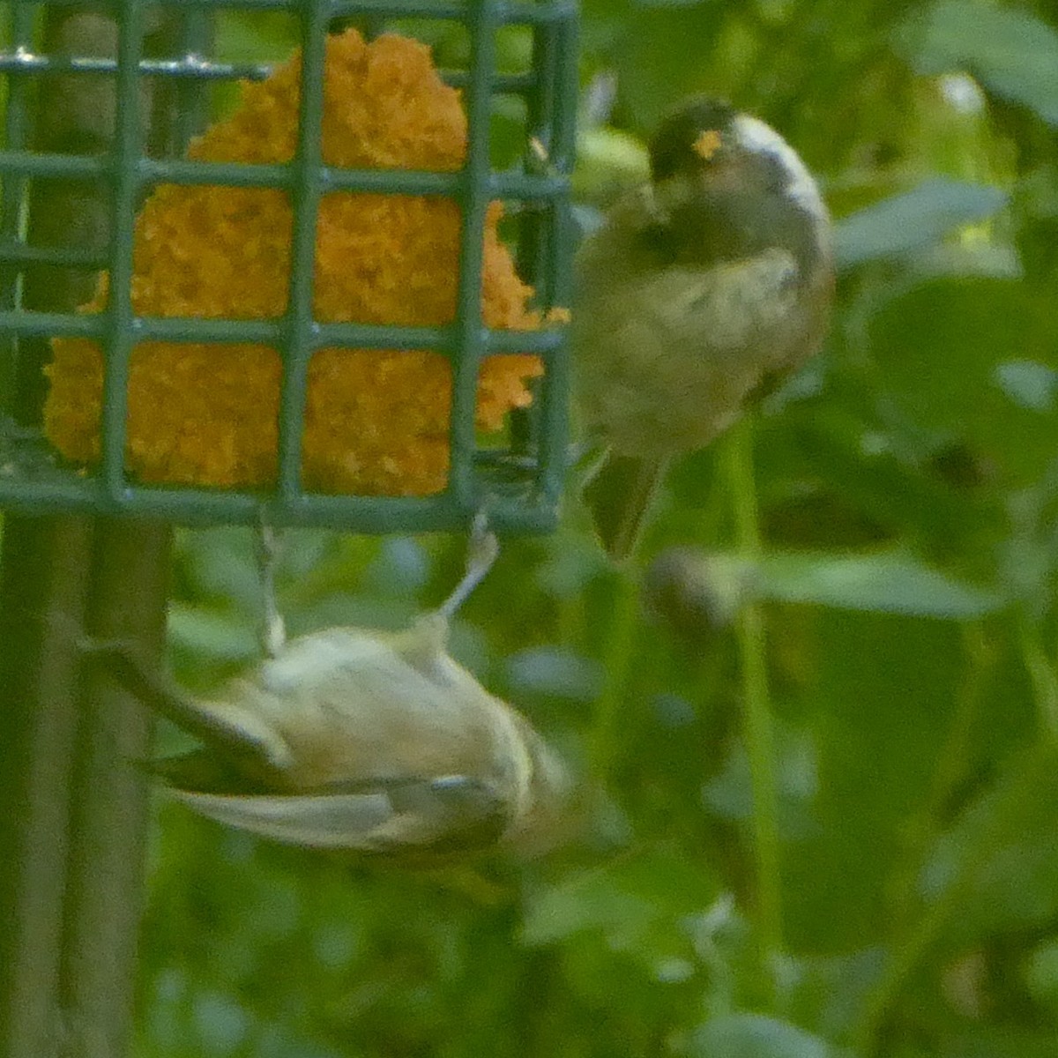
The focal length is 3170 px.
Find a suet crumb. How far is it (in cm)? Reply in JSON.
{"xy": [349, 284], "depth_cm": 56.8}
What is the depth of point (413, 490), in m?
0.577
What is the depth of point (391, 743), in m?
0.624
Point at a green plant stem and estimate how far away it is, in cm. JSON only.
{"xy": [755, 700], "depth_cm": 75.3}
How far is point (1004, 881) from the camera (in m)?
0.746
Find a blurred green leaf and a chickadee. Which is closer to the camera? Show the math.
Blurred green leaf: at (872, 585), depth ≈ 68.8 cm
Chickadee: at (361, 741), depth ≈ 62.3 cm
Comparison: 62.3 < 68.8
Closer: chickadee
